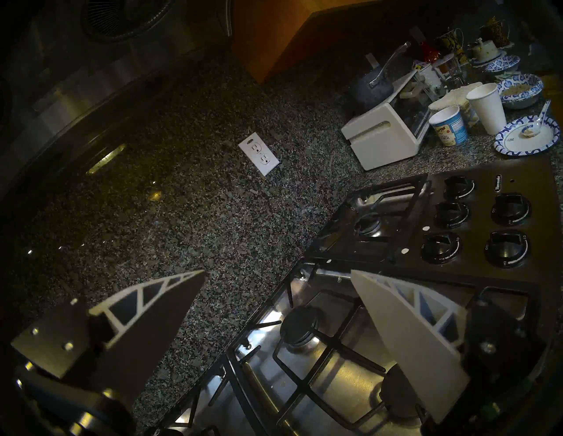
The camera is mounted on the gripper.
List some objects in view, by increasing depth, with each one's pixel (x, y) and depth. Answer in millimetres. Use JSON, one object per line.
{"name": "black gas stove", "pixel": [312, 360], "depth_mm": 302}
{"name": "blue ice cream tub", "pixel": [448, 123], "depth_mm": 475}
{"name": "wooden cabinet", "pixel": [269, 37], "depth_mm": 477}
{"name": "white electrical outlet", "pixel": [253, 146], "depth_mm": 592}
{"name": "metal saucepan", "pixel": [366, 92], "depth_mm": 596}
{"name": "red bottle", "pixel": [430, 54], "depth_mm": 1042}

